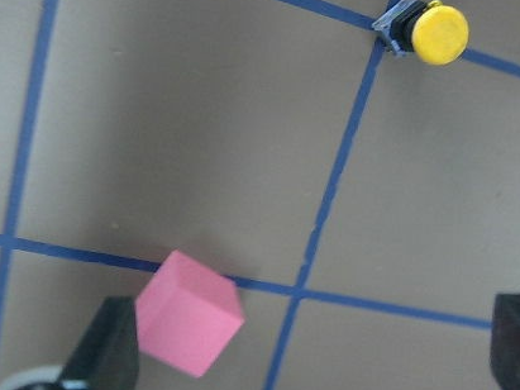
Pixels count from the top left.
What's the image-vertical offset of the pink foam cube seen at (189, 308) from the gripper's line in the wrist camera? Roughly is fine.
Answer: down: 5 inches
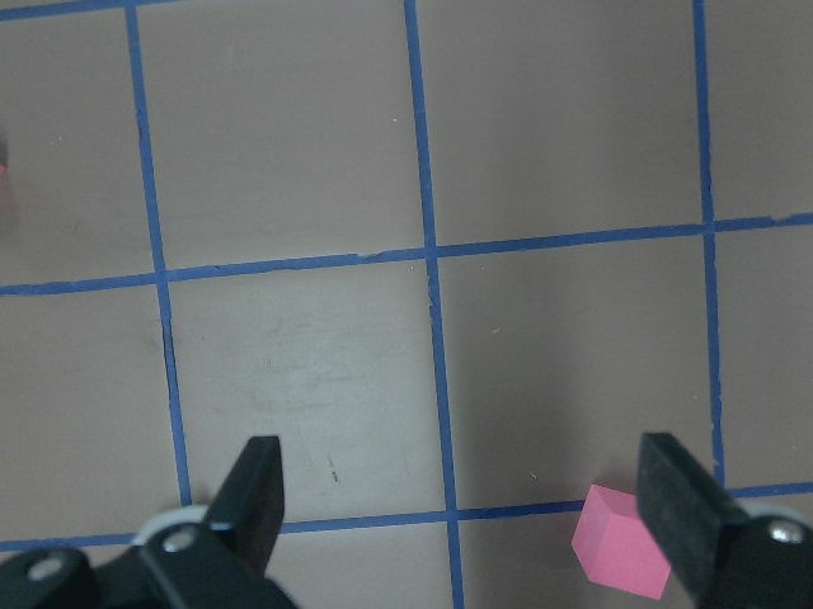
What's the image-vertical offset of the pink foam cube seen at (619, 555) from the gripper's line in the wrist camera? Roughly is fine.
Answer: down: 9 inches
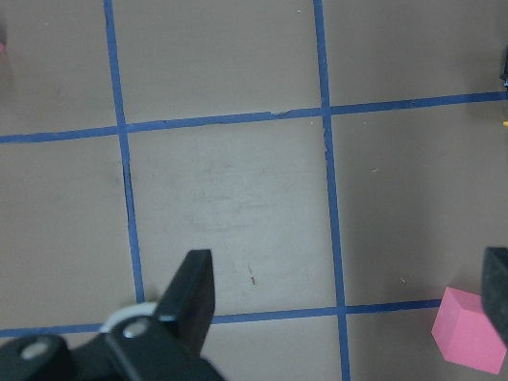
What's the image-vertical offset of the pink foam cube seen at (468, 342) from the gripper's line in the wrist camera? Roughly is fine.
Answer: down: 9 inches
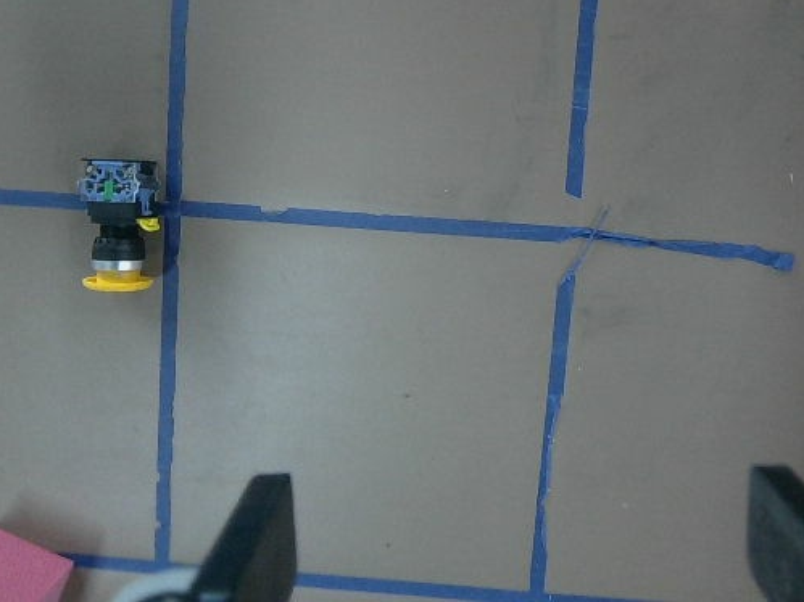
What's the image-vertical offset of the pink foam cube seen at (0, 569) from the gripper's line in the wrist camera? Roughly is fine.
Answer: down: 7 inches
